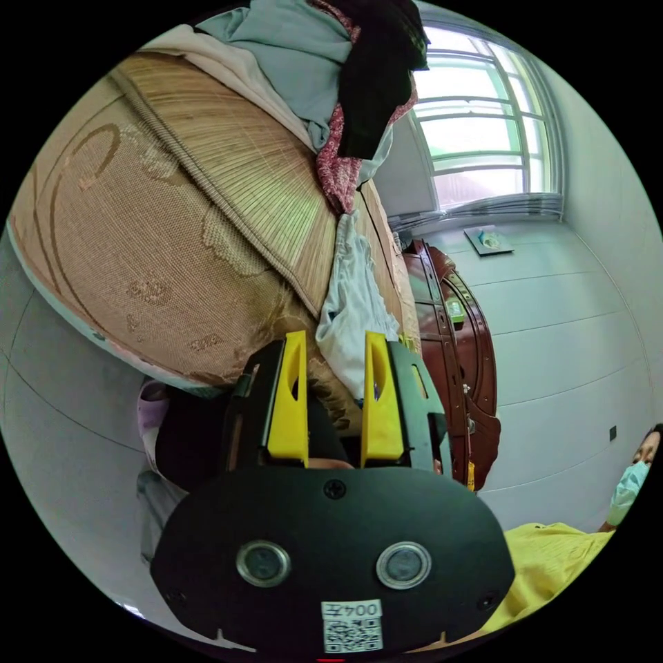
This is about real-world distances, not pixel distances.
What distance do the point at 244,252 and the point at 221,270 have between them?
30 millimetres

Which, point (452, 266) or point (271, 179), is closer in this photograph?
point (271, 179)

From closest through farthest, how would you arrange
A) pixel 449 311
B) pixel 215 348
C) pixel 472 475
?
pixel 215 348
pixel 472 475
pixel 449 311

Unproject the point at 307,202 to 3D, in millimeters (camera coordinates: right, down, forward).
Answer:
(-52, -247, 299)

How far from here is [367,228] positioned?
811 millimetres

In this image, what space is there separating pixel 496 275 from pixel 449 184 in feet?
4.99

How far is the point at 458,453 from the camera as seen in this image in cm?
107.1

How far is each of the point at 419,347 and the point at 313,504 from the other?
1.60m

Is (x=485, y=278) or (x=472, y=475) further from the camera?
(x=485, y=278)

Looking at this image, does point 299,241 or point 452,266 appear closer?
point 299,241

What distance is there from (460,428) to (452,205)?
3064mm

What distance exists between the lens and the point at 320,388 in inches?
11.69

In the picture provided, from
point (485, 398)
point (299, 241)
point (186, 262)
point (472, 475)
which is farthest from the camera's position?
point (485, 398)

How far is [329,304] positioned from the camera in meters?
0.29

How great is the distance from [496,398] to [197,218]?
1.98m

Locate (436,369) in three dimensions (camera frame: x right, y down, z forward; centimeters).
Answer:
(80.7, 24.5, 142.5)

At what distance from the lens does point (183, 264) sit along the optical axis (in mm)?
126

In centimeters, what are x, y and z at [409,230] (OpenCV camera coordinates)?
(115.9, -171.6, 268.1)

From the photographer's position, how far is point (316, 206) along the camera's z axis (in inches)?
13.07

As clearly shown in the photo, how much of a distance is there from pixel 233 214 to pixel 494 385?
1.95 m

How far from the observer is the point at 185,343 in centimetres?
16.5

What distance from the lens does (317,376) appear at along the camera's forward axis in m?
0.28

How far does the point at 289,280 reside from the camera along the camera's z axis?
0.20 m
